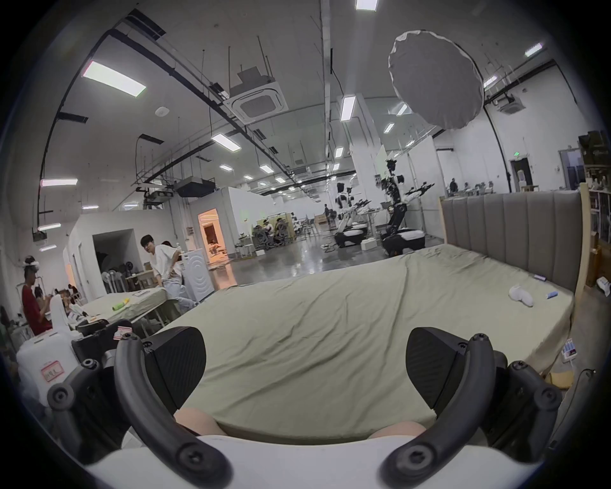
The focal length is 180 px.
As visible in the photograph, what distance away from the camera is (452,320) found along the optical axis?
42.1cm

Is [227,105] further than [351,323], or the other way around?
[227,105]

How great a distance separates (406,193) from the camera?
7.950 ft

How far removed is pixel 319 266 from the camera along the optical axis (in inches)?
133.06

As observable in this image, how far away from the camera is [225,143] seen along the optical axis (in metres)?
4.05

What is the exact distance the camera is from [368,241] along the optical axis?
11.670 ft

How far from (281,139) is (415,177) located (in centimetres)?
683.5

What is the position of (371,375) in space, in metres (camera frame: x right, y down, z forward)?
(0.163, 0.324, 0.355)

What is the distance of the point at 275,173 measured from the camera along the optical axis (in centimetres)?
825.5

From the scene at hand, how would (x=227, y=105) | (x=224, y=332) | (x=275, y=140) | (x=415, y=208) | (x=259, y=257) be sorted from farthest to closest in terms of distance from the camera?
(x=275, y=140) → (x=259, y=257) → (x=415, y=208) → (x=227, y=105) → (x=224, y=332)

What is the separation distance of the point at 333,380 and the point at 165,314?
6.818ft

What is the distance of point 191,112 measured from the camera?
3.92 metres

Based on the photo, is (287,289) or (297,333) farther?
(287,289)

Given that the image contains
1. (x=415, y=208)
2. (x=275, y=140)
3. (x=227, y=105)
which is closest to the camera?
(x=227, y=105)

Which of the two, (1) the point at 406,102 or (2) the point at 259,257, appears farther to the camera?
(2) the point at 259,257

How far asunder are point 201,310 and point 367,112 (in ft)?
24.78

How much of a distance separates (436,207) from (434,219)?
0.885 feet

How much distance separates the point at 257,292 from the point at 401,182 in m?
2.40

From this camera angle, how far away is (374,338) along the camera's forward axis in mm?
494

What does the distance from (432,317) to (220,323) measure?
0.95 m

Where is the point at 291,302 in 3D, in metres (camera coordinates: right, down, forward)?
(-0.072, 0.304, 0.923)

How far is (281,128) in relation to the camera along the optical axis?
6.90 m

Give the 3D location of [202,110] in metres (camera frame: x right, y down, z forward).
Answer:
(-3.214, -4.198, 4.014)
